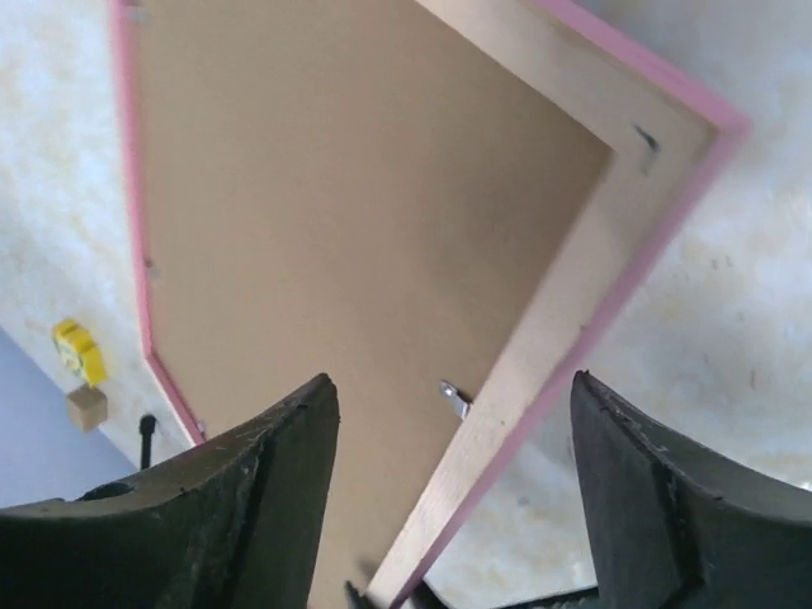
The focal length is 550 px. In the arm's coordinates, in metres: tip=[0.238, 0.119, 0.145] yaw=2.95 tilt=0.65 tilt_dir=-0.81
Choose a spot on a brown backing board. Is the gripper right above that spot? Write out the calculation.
Brown backing board: pixel (369, 176)
Where the gripper would land: (611, 235)
Error right in the image ≈ -0.121 m
Error up in the image ≈ 0.012 m
Image right, in the arm's axes = (cos(yaw), sin(yaw)) = (cos(2.95), sin(2.95)) = (-0.982, 0.190)
Image up, in the arm's axes = (-sin(yaw), cos(yaw)) = (-0.190, -0.982)
Move = error right × image right + error up × image up = -0.121 × (-0.982, 0.190) + 0.012 × (-0.190, -0.982) = (0.117, -0.035) m
Target = tip + move = (0.238, 0.119) + (0.117, -0.035) = (0.355, 0.084) m
Length of the move = √(0.117² + (-0.035)²) = 0.122 m
Lined up (within 0.02 m)? 0.122 ≥ 0.02, so no
